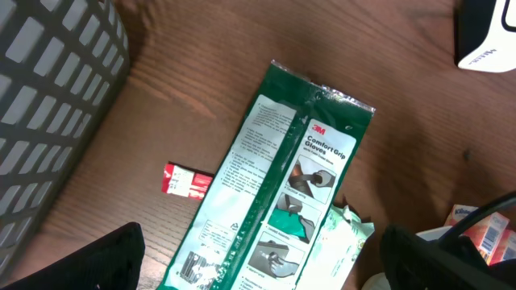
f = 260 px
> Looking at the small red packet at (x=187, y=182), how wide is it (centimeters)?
about 3.2 cm
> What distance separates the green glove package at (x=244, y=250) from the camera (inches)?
about 11.2 in
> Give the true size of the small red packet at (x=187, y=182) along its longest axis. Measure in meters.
about 0.053 m
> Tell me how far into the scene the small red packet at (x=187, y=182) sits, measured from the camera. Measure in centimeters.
about 30.4 cm
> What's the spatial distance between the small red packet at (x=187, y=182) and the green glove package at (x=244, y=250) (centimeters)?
about 10.0 cm
